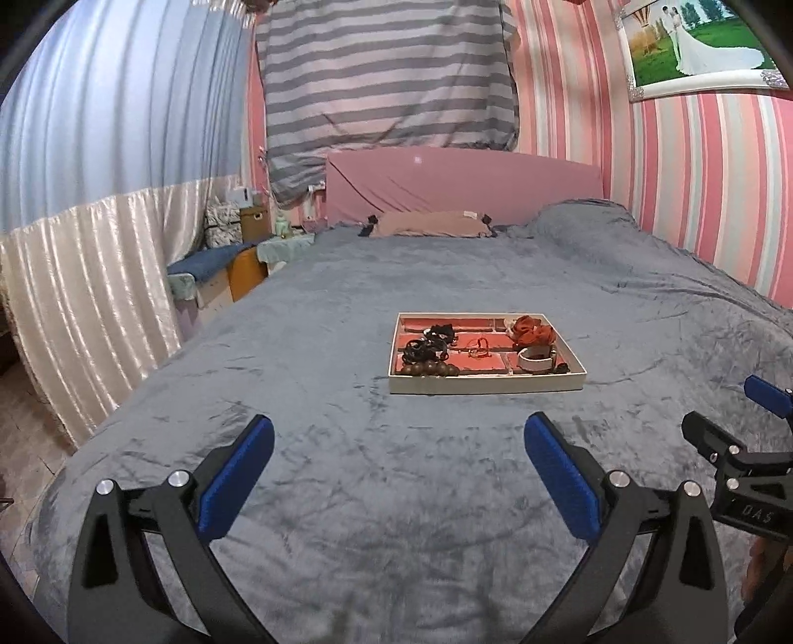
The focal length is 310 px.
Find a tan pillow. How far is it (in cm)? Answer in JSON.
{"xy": [417, 224], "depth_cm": 174.7}
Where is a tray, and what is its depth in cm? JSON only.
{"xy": [475, 325], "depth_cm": 66.8}
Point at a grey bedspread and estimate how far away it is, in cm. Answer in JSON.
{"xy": [392, 517], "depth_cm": 27.8}
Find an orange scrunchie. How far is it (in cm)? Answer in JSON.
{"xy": [530, 332], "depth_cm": 54.0}
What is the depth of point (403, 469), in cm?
33.8
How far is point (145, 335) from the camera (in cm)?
112.9
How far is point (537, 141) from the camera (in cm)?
174.0
